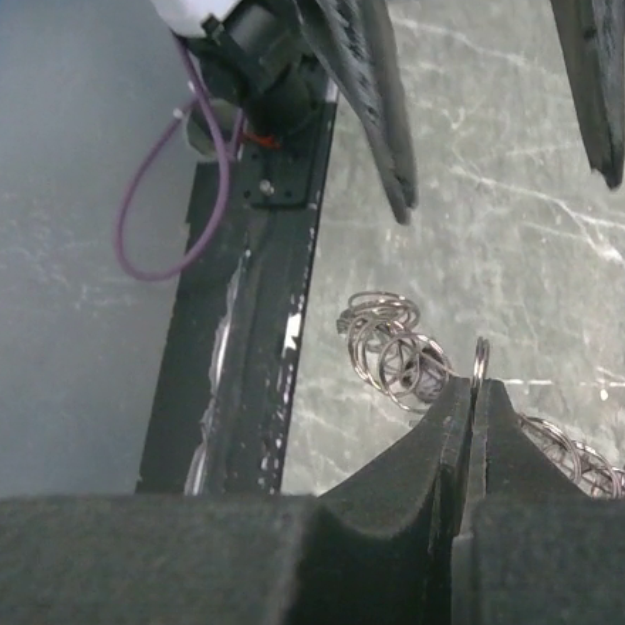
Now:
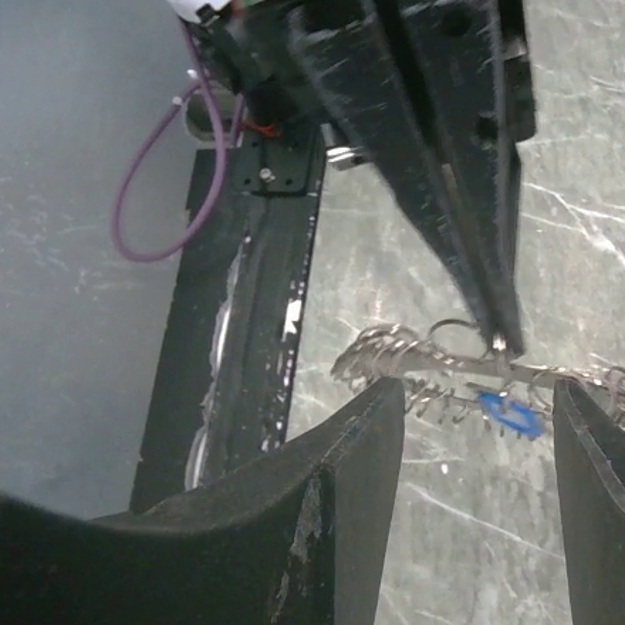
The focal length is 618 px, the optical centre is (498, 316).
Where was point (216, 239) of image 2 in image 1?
[217, 253]
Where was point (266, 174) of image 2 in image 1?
[265, 186]
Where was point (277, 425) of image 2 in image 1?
[276, 443]
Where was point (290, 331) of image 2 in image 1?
[290, 347]
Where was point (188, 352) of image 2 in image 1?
[187, 369]
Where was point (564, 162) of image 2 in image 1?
[569, 169]
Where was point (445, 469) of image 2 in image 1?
hidden
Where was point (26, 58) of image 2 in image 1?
[30, 74]
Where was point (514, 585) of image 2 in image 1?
hidden
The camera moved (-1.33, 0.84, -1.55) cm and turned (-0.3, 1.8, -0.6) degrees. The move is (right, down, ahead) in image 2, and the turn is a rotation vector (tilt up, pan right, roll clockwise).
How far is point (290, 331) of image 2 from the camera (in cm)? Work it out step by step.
In image 1: (290, 347)
Lens distortion: small
Without the rotation = (290, 347) rotated by (0.3, -1.8, 0.6) degrees = (268, 342)
Shift in x = 268 - 290 = -22 px
Pixels from centre = 268 - 498 = -230 px
Depth = (focal length × move right - pixels from centre × move ahead) / shift = (618 × (-1.33) - (-230) × (-1.55)) / (-22) = (-821.94 - 356.5) / (-22) = -1178.44 / (-22) = 53.6 cm
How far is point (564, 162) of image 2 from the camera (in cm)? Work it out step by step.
In image 1: (569, 169)
Lens distortion: small
Without the rotation = (569, 169) rotated by (0.3, -1.8, 0.6) degrees = (551, 167)
Shift in x = 551 - 564 = -13 px
Pixels from centre = 551 - 498 = 53 px
Depth = (focal length × move right - pixels from centre × move ahead) / shift = (618 × (-1.33) - 53 × (-1.55)) / (-13) = (-821.94 - (-82.15)) / (-13) = -739.79 / (-13) = 56.9 cm
